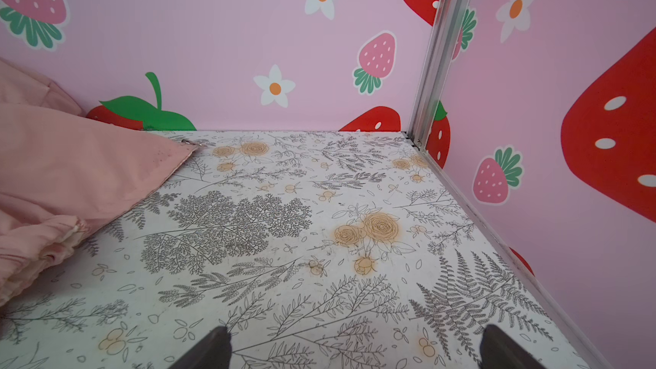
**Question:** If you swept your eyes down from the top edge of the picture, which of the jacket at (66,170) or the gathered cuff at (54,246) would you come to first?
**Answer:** the jacket

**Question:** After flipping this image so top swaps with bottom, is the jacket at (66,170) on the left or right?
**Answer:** left

